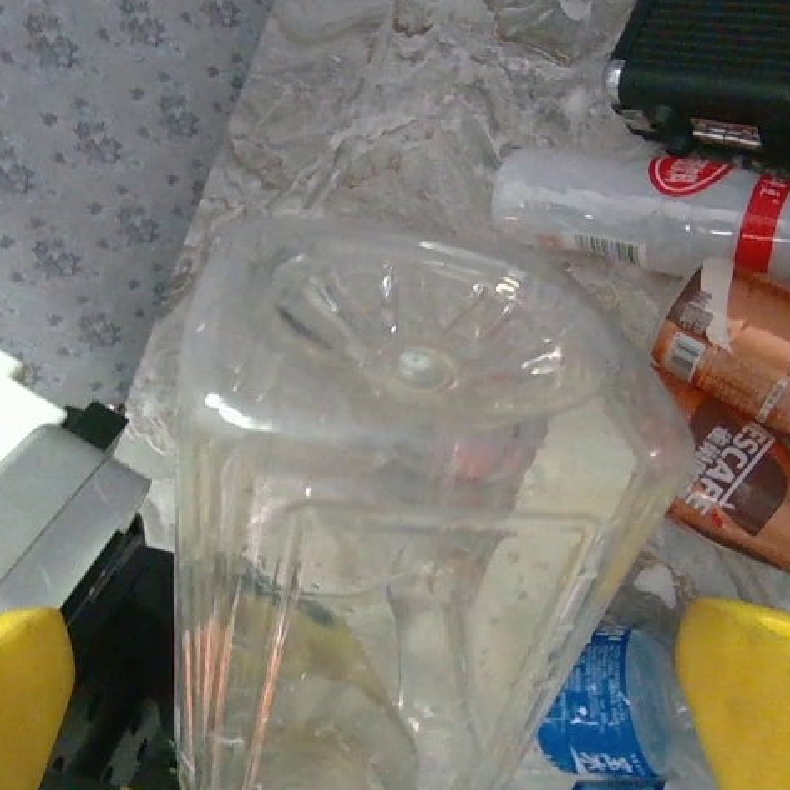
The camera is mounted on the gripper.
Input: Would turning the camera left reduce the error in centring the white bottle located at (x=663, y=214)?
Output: no
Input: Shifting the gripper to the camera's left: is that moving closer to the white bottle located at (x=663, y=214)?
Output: no
